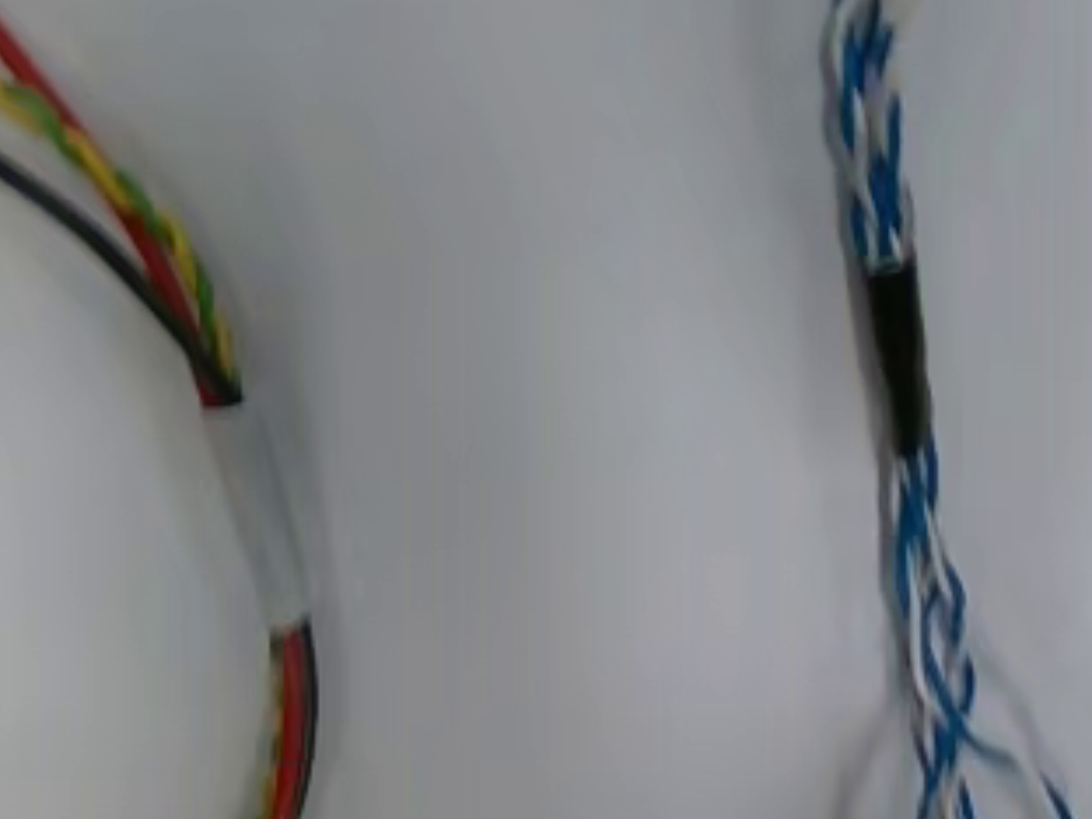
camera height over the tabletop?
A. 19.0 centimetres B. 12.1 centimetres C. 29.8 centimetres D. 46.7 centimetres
B.
